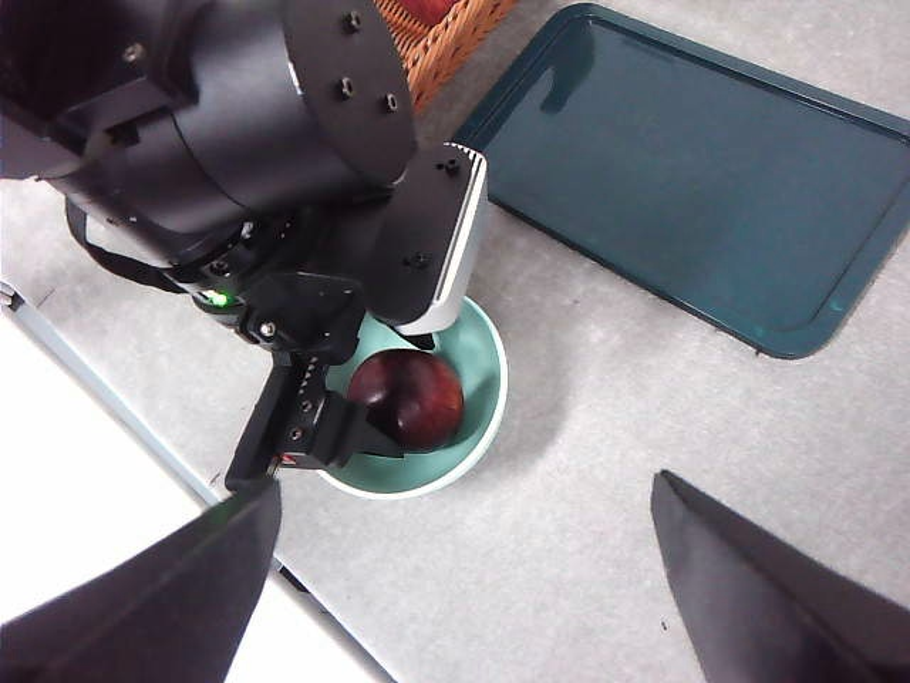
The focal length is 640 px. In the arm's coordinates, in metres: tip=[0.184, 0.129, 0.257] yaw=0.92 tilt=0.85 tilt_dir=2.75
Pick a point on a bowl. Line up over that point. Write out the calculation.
Bowl: at (485, 373)
Going straight down, the gripper lands at: (592, 589)
Error right in the picture ≈ -0.049 m
Error up in the picture ≈ 0.114 m
Picture right, in the arm's axes = (cos(yaw), sin(yaw)) = (cos(0.92), sin(0.92)) = (0.606, 0.796)
Picture up, in the arm's axes = (-sin(yaw), cos(yaw)) = (-0.796, 0.606)
Move = error right × picture right + error up × picture up = -0.049 × (0.606, 0.796) + 0.114 × (-0.796, 0.606) = (-0.120, 0.030) m
New position = tip + move = (0.184, 0.129) + (-0.120, 0.030) = (0.064, 0.159) m
Length of the move = √((-0.120)² + 0.030²) = 0.124 m
Already lined up (within 0.02 m)? 0.124 ≥ 0.02, so no
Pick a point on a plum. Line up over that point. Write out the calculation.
Plum: at (405, 400)
Going straight down, the gripper lands at: (592, 589)
Error right in the picture ≈ -0.081 m
Error up in the picture ≈ 0.087 m
Picture right, in the arm's axes = (cos(yaw), sin(yaw)) = (cos(0.92), sin(0.92)) = (0.606, 0.796)
Picture up, in the arm's axes = (-sin(yaw), cos(yaw)) = (-0.796, 0.606)
Move = error right × picture right + error up × picture up = -0.081 × (0.606, 0.796) + 0.087 × (-0.796, 0.606) = (-0.118, -0.012) m
New position = tip + move = (0.184, 0.129) + (-0.118, -0.012) = (0.066, 0.117) m
Length of the move = √((-0.118)² + (-0.012)²) = 0.119 m
Already lined up (within 0.02 m)? 0.119 ≥ 0.02, so no
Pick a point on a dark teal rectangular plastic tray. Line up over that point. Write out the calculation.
Dark teal rectangular plastic tray: at (703, 171)
Going straight down, the gripper lands at: (592, 589)
Error right in the picture ≈ 0.087 m
Error up in the picture ≈ 0.237 m
Picture right, in the arm's axes = (cos(yaw), sin(yaw)) = (cos(0.92), sin(0.92)) = (0.606, 0.796)
Picture up, in the arm's axes = (-sin(yaw), cos(yaw)) = (-0.796, 0.606)
Move = error right × picture right + error up × picture up = 0.087 × (0.606, 0.796) + 0.237 × (-0.796, 0.606) = (-0.136, 0.213) m
New position = tip + move = (0.184, 0.129) + (-0.136, 0.213) = (0.048, 0.342) m
Length of the move = √((-0.136)² + 0.213²) = 0.253 m
Already lined up (within 0.02 m)? 0.253 ≥ 0.02, so no
